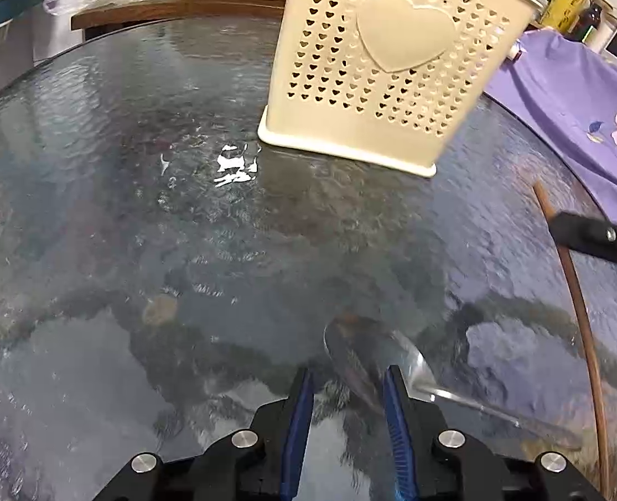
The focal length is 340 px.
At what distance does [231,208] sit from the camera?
182 millimetres

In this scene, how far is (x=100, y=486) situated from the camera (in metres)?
0.085

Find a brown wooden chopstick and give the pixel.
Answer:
(580, 313)

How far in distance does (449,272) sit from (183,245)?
14.6cm

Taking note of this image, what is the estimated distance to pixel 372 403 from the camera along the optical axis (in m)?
0.129

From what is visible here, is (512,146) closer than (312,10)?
No

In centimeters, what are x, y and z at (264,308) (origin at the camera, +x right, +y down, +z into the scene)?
(-2.0, 2.5, 14.8)

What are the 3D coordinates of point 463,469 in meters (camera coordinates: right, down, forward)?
(0.033, 0.048, 0.058)

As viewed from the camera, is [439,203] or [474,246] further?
[439,203]

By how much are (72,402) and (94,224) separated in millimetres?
94

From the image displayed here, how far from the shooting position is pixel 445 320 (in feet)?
0.533

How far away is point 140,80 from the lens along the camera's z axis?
0.876 feet

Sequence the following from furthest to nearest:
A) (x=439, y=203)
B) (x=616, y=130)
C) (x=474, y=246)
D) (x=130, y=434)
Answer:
(x=616, y=130)
(x=439, y=203)
(x=474, y=246)
(x=130, y=434)

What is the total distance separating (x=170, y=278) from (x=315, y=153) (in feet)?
0.433

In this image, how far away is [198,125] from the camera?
227mm

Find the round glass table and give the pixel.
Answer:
(103, 225)

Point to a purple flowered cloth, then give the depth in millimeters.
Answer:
[616, 137], 519 millimeters

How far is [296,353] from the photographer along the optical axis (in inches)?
5.40

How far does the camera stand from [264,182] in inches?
7.86

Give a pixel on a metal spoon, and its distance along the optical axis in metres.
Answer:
[359,347], 0.144 metres

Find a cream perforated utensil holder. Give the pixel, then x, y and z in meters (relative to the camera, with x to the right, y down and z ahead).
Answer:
[384, 58], at (0.040, -0.112, 0.171)

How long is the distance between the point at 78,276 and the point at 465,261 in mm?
217
